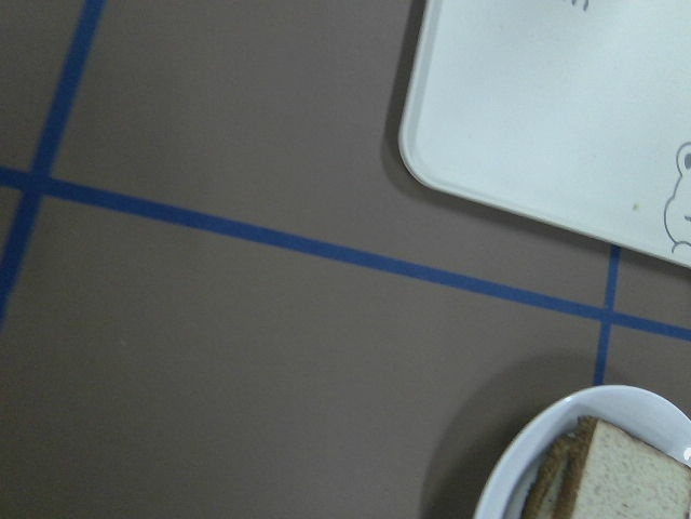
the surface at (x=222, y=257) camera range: 300 mm
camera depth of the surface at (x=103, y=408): 274 mm
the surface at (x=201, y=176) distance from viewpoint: 298 mm
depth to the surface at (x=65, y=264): 272 mm
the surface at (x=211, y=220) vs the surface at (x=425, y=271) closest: the surface at (x=211, y=220)
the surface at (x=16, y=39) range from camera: 270 mm
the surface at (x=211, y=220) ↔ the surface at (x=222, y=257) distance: 24 mm
